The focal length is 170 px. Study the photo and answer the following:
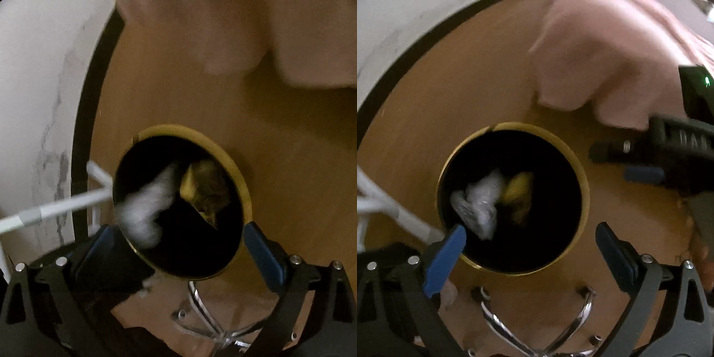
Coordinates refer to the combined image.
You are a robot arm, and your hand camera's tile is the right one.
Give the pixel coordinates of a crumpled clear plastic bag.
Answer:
[479,204]

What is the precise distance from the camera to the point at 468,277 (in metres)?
0.20

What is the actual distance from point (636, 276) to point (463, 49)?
50.9 cm

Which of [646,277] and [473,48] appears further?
[473,48]

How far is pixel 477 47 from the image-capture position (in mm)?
313

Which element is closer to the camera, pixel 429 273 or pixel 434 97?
pixel 429 273

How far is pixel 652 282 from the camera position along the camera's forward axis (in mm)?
51

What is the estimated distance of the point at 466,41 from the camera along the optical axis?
0.32 m

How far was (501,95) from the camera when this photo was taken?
29.1cm

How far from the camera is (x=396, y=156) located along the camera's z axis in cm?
24.0

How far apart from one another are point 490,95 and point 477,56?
141mm

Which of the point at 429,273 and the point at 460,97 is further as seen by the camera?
the point at 460,97

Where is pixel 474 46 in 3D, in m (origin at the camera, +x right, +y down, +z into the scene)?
(-0.152, -0.342, 0.315)

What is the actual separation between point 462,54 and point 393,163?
0.989ft

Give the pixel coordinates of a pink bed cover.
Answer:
[596,63]

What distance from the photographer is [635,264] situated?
0.07 meters

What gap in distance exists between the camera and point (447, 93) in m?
0.28

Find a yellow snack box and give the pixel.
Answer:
[519,189]

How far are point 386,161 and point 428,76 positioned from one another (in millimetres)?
222

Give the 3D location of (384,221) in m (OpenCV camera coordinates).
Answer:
(-0.279, 0.079, 0.212)
